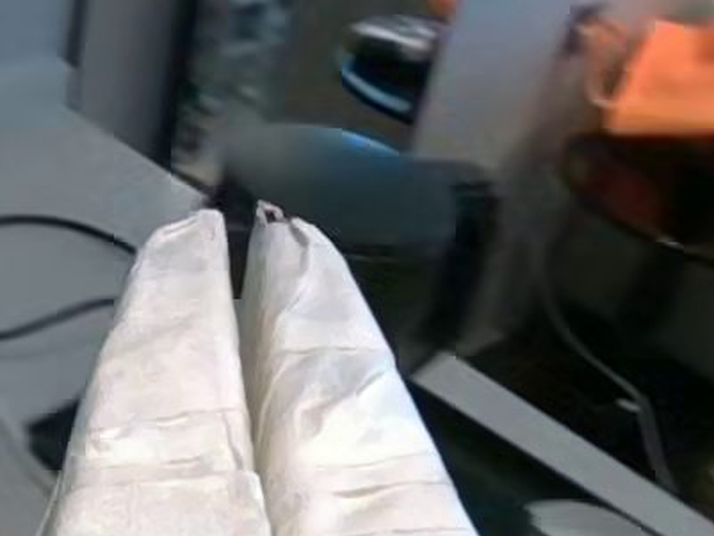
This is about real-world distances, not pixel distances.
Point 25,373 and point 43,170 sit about 0.27 m from each other.
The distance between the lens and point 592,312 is 2.15 m.
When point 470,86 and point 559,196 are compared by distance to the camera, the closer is point 470,86.
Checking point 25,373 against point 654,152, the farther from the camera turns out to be point 654,152.
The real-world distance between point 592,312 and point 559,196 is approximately 0.23 m.
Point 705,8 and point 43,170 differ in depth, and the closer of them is point 43,170.
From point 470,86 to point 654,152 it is 0.42 m.
